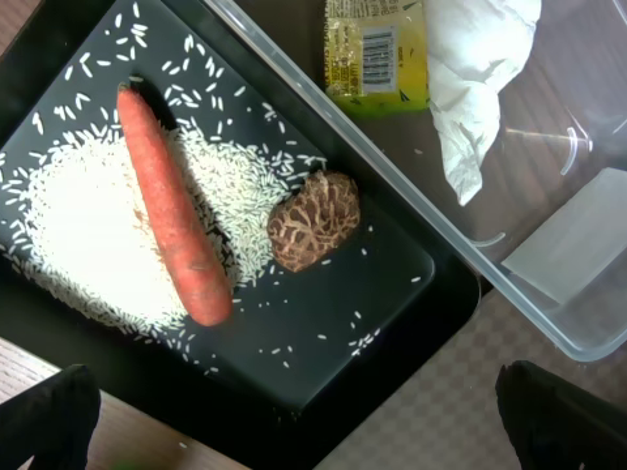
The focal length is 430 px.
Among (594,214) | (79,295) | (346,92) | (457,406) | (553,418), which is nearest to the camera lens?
(553,418)

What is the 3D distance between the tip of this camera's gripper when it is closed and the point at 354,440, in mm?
275

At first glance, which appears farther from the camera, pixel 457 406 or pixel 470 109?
pixel 457 406

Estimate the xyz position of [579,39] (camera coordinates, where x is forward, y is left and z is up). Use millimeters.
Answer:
(260, -161, 118)

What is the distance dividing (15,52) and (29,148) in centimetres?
6.2

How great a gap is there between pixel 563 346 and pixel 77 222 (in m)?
0.265

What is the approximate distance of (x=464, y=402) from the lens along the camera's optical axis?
34.6cm

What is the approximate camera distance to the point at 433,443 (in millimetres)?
354

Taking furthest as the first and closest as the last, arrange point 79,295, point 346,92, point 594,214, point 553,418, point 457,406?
point 457,406, point 594,214, point 79,295, point 346,92, point 553,418

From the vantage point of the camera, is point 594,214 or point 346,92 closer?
point 346,92

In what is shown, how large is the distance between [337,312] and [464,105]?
151 millimetres

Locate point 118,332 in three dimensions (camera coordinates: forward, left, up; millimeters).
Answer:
(260, 122, -61)

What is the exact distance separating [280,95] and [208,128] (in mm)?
43

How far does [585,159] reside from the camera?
0.950ft

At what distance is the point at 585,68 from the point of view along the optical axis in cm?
26.8

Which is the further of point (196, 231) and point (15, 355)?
point (15, 355)

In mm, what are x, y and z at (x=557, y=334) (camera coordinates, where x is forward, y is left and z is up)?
(212, -120, -49)

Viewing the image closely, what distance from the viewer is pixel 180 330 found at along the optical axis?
0.269m

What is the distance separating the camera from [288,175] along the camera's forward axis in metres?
0.249

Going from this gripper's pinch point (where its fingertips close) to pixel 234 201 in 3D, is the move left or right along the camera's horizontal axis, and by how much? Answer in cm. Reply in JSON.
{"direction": "left", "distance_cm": 4.2}

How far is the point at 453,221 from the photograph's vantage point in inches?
11.27

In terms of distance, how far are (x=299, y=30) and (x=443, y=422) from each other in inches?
12.25

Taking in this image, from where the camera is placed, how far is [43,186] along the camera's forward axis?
0.728ft

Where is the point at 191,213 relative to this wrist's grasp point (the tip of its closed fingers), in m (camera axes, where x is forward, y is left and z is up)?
(0.130, 0.062, 0.045)

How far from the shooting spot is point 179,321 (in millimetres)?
266

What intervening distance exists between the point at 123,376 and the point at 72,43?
7.17 inches

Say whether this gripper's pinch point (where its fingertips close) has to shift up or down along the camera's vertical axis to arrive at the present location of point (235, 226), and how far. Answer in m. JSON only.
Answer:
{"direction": "up", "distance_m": 0.039}
